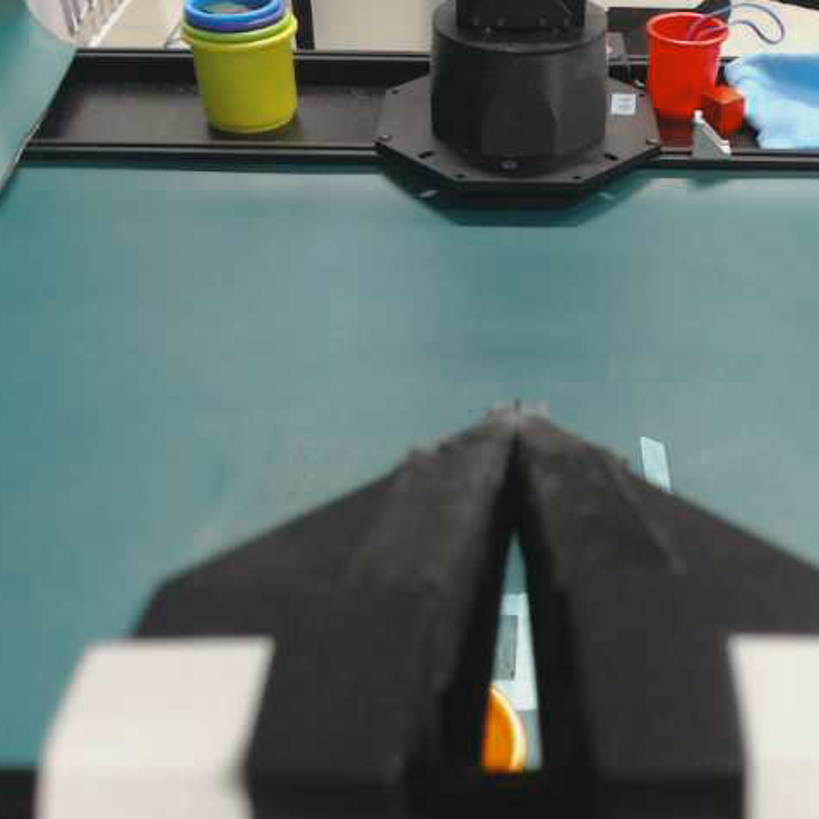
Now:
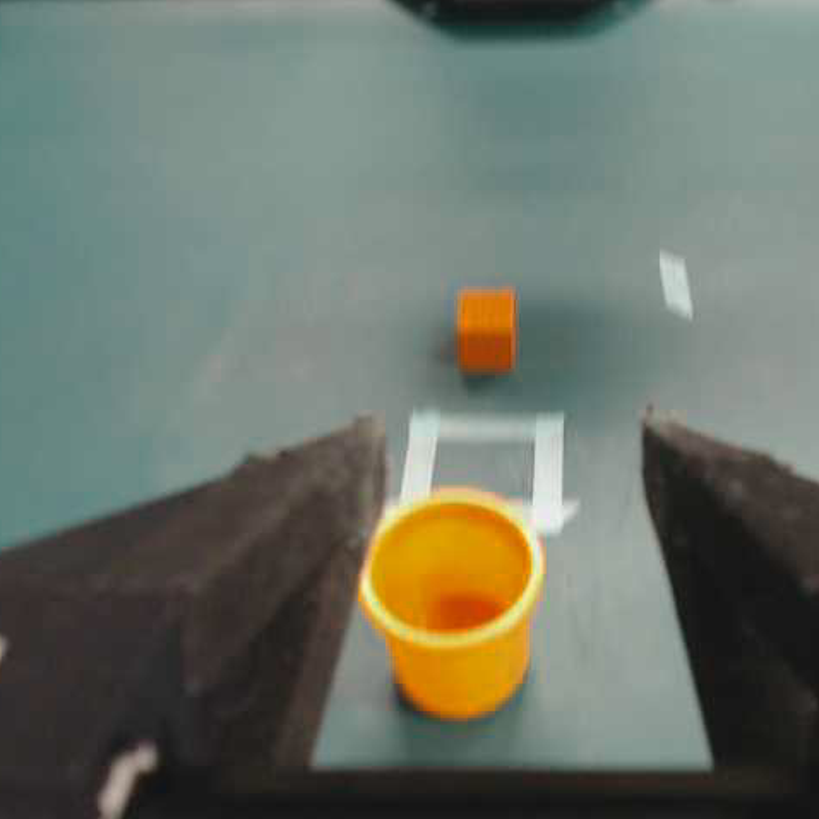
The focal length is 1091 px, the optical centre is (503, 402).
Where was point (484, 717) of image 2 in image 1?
out of view
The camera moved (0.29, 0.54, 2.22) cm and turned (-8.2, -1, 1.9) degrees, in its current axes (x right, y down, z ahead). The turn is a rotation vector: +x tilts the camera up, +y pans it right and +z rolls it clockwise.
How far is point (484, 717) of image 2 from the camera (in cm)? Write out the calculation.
Match in image 1: out of view, so can't triangulate
Depth ≈ 36.3 cm
